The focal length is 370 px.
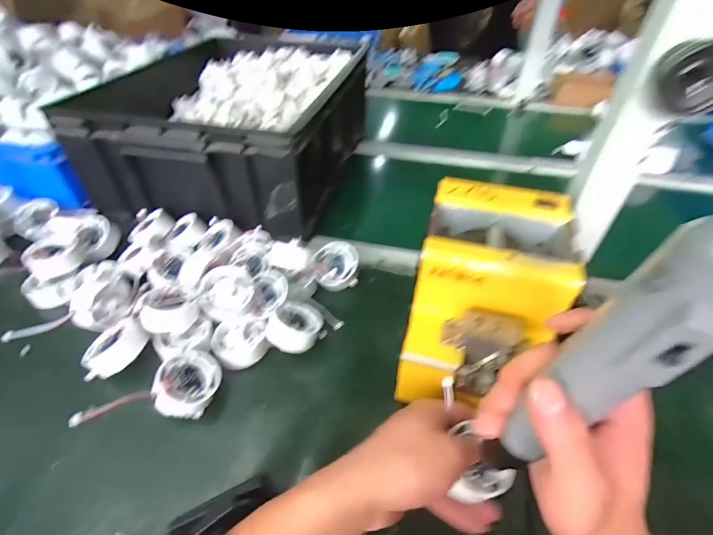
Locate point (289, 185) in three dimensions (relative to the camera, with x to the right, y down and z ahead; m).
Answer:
(-0.084, -0.104, 0.472)

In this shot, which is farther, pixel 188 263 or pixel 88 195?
pixel 88 195

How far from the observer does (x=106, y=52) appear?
65.3cm

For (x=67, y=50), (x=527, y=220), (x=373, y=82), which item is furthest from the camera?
(x=373, y=82)

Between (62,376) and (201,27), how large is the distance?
1.177 meters

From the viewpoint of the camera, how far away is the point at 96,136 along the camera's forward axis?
47.5 centimetres

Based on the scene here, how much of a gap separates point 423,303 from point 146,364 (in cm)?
29.2

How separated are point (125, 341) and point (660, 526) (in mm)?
594

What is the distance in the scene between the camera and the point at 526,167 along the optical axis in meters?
0.731

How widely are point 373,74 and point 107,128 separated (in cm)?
79.7

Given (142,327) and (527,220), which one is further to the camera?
(142,327)

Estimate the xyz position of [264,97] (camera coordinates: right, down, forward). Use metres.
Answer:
(-0.156, -0.286, 0.630)

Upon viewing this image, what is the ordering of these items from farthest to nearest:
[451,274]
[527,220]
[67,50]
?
[67,50]
[527,220]
[451,274]

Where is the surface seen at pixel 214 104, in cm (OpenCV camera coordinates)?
(-23.3, -26.7, 61.2)

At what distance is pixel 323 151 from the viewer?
0.564 meters

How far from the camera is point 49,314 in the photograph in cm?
47.6

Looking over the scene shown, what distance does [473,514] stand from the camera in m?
0.285

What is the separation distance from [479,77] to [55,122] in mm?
1003

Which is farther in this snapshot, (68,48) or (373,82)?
(373,82)

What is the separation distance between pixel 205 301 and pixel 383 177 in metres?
0.457

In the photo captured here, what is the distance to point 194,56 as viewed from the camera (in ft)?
2.448

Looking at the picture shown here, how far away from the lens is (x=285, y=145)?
0.428 meters

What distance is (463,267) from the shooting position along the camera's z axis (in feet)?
0.996
